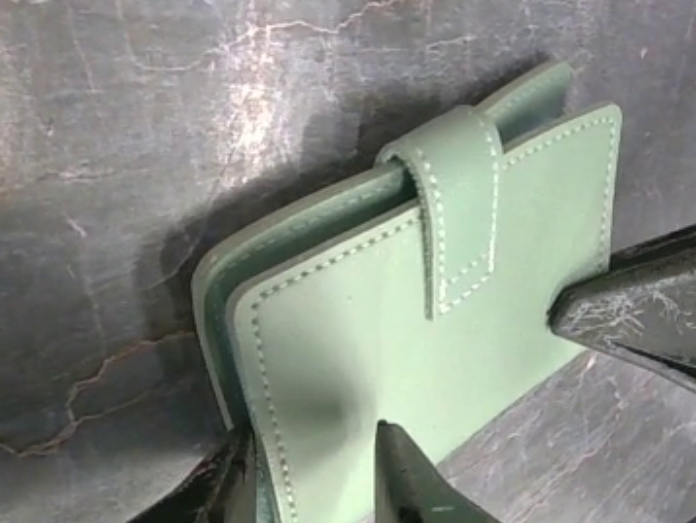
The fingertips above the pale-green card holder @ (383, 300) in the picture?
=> no
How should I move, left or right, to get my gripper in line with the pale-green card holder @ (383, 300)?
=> right
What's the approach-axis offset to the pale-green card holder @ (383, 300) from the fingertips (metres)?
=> 0.017
